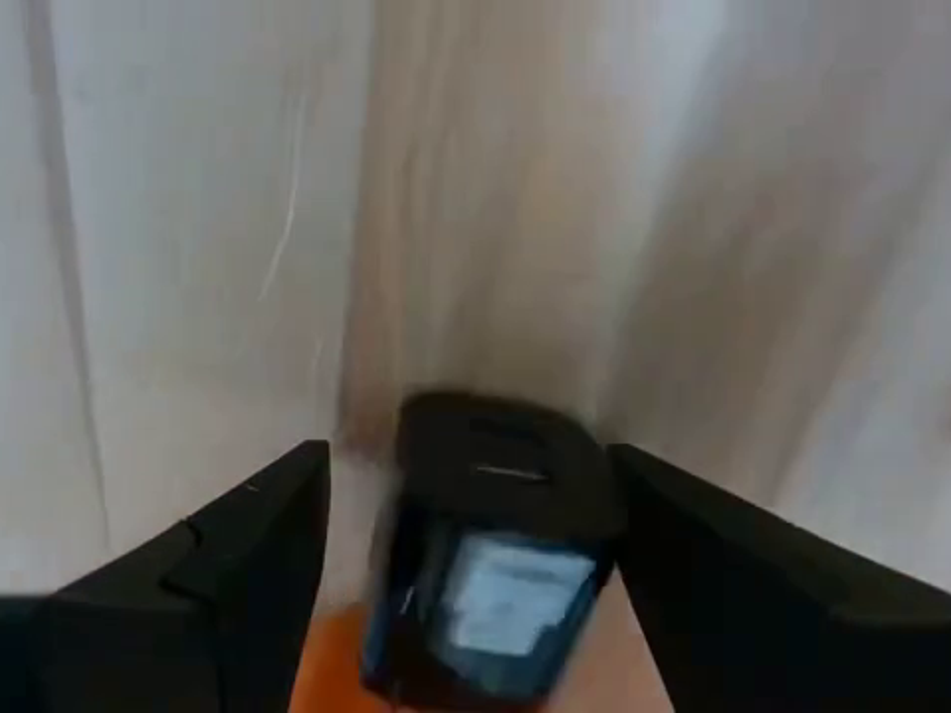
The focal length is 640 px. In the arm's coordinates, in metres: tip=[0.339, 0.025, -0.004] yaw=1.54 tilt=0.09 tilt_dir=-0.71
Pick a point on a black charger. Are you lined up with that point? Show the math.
Black charger: at (488, 545)
Where the gripper would land: (468, 468)
Error right in the image: about 0.002 m
Error up in the image: about 0.004 m
Image right, in the arm's axes = (cos(yaw), sin(yaw)) = (cos(1.54), sin(1.54)) = (0.031, 1.000)
Image up, in the arm's axes = (-sin(yaw), cos(yaw)) = (-1.000, 0.031)
Move = error right * image right + error up * image up = 0.002 * (0.031, 1.000) + 0.004 * (-1.000, 0.031) = (-0.004, 0.002) m
New position = tip + move = (0.339, 0.025) + (-0.004, 0.002) = (0.335, 0.027) m
Length of the move = sqrt((-0.004)^2 + 0.002^2) = 0.004 m
Lined up (within 0.02 m)? 0.004 < 0.02, so yes
